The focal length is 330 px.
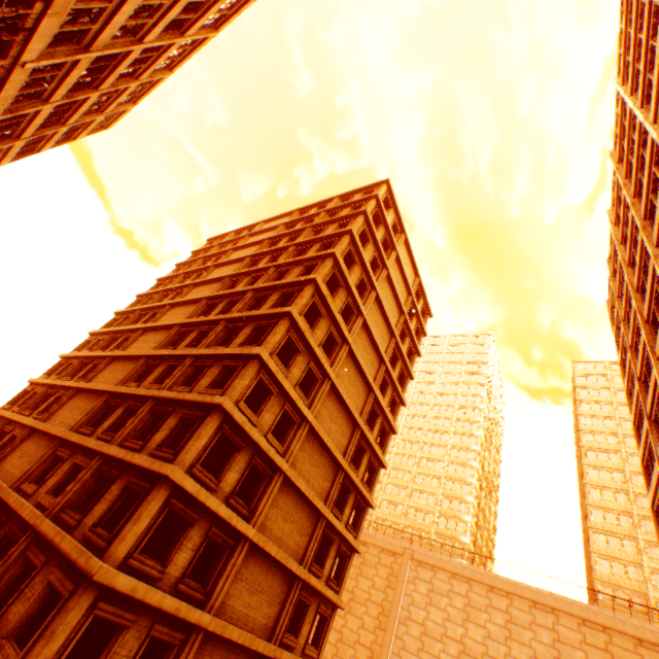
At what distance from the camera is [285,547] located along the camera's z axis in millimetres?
16484

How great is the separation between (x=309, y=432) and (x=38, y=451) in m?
14.6

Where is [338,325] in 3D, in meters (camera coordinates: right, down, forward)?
(0.56, -0.23, 21.05)

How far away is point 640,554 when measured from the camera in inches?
1563

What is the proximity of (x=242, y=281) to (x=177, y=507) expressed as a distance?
16.7 metres

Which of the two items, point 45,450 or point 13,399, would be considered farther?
point 13,399

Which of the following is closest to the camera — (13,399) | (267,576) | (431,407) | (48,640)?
(48,640)

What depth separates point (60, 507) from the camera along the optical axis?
12953 millimetres

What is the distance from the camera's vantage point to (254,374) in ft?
50.5

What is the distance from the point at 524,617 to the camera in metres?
33.4

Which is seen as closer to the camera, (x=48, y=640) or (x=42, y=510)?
(x=48, y=640)

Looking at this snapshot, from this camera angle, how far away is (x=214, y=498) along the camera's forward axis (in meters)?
12.9

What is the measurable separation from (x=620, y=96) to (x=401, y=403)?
26491mm

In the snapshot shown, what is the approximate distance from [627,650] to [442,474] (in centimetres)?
2859

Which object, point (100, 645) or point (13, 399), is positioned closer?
point (100, 645)

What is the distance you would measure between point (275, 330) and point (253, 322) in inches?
99.0

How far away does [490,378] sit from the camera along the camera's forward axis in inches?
2864

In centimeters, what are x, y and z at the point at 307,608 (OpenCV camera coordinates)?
(-118, 1485, 1756)

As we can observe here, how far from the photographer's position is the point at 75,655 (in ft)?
41.5

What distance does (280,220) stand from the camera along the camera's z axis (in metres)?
35.3

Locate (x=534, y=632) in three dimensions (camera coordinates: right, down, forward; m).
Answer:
(20.16, 29.77, 32.34)

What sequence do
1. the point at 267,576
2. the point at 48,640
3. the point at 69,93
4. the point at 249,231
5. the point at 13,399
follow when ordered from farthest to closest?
the point at 249,231 → the point at 13,399 → the point at 69,93 → the point at 267,576 → the point at 48,640

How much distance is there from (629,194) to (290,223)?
25369 millimetres
